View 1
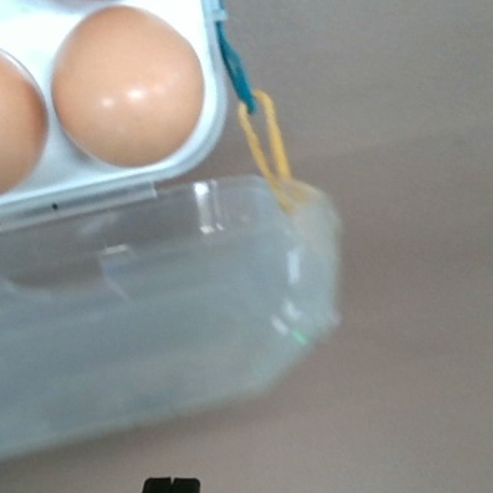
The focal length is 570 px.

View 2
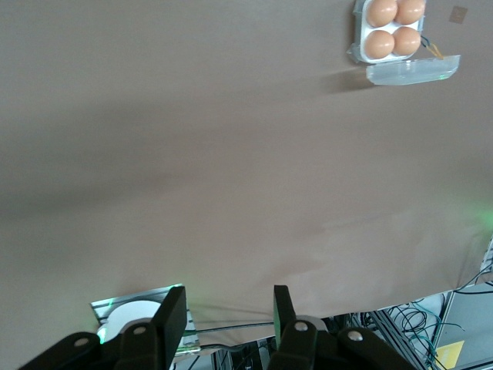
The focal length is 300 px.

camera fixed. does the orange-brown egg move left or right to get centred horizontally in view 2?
left
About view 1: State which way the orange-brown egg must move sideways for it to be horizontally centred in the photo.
right
